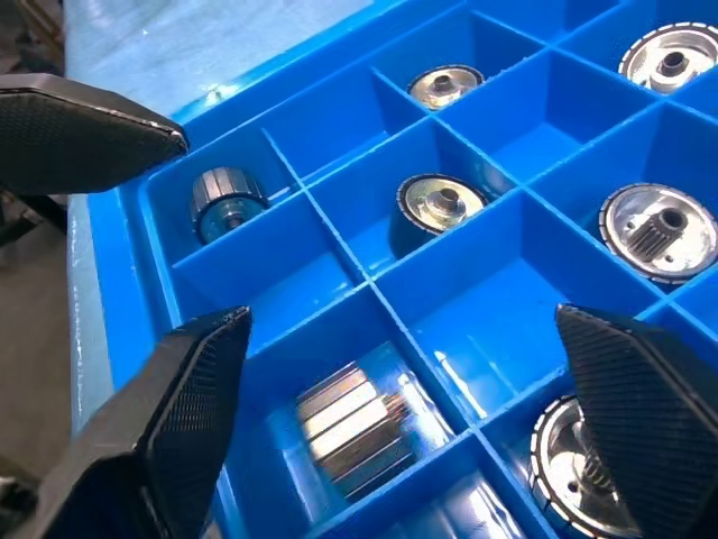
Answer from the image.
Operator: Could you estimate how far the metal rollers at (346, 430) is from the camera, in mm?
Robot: 122 mm
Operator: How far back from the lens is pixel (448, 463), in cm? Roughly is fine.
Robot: 11 cm
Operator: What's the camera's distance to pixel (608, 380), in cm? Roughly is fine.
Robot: 8 cm
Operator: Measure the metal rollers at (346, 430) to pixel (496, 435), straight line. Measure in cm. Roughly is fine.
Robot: 4 cm
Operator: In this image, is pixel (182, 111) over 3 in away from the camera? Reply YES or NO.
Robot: YES
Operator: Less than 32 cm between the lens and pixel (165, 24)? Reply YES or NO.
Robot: NO
